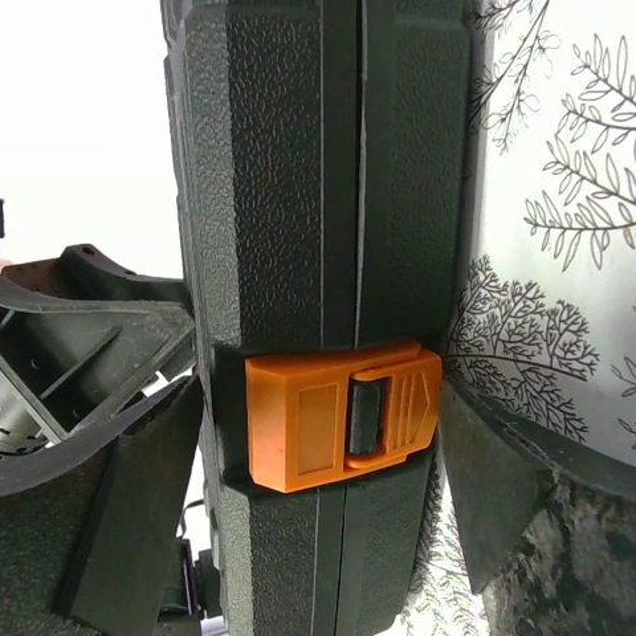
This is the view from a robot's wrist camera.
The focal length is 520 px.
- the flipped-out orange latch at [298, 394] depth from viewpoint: 12.4 cm
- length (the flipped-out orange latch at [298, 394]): 5.2 cm
